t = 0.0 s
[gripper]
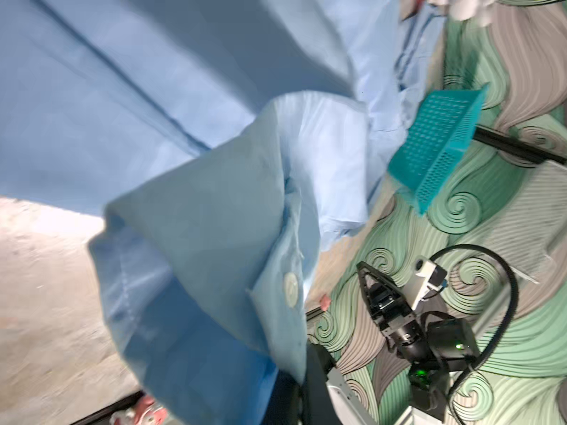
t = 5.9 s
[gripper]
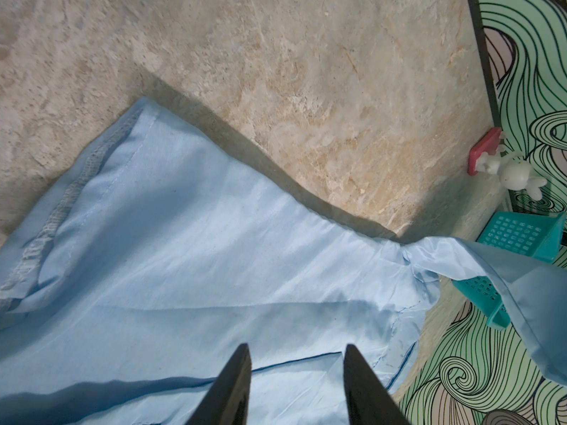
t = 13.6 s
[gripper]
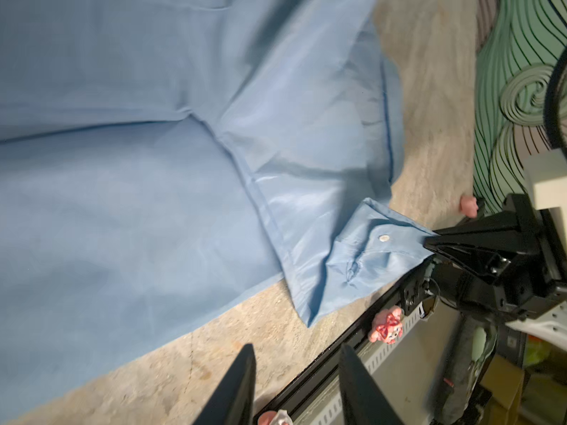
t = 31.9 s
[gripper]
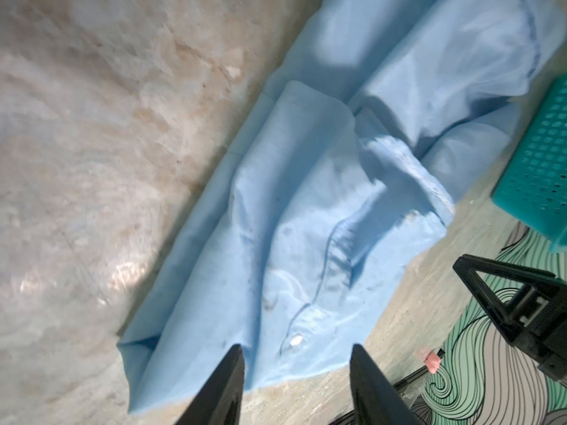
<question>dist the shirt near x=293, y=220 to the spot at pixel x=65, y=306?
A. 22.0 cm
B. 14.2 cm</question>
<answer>B</answer>
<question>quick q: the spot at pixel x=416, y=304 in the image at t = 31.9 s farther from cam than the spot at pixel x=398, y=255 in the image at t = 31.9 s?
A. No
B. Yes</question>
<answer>B</answer>
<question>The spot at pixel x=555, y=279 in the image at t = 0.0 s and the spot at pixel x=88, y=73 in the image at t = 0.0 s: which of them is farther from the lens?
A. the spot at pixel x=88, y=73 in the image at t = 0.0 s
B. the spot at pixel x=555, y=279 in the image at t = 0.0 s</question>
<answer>B</answer>
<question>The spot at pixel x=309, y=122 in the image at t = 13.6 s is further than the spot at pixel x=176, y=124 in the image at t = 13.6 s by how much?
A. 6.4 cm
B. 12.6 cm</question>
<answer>A</answer>
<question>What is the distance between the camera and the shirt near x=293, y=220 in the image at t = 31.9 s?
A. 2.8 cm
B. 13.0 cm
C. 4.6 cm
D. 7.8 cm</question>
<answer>B</answer>
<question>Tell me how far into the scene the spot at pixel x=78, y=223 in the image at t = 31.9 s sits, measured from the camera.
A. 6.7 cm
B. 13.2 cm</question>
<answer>B</answer>
